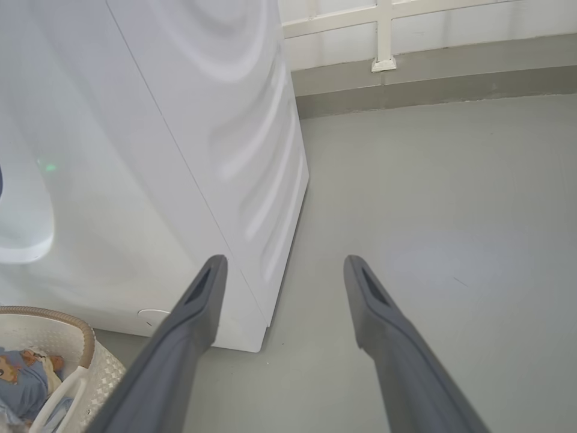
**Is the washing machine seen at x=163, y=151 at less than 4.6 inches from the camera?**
No

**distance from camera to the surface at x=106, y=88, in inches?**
6.7 inches

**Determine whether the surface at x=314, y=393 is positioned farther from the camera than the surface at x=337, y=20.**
No

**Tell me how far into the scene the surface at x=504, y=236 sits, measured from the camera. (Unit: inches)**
18.9 inches

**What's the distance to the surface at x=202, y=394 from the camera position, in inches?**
15.8 inches

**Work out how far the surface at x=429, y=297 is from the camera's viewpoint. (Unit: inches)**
17.1 inches

